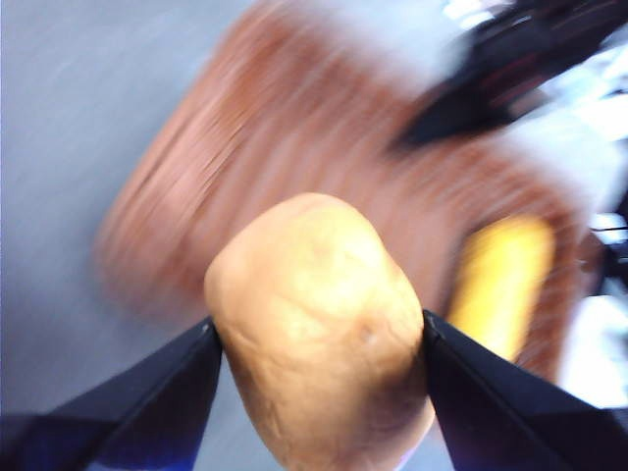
Out of the yellow corn at (500, 280) and the spot at (399, 334), closest to the camera is the spot at (399, 334).
The extra depth of the spot at (48, 140) over the blurred basket at (246, 167) is 6.9 centimeters.
The range from the camera to the brown potato at (319, 343) is 10.4 centimeters.
The spot at (601, 367) has a depth from the camera of 42.5 centimeters.
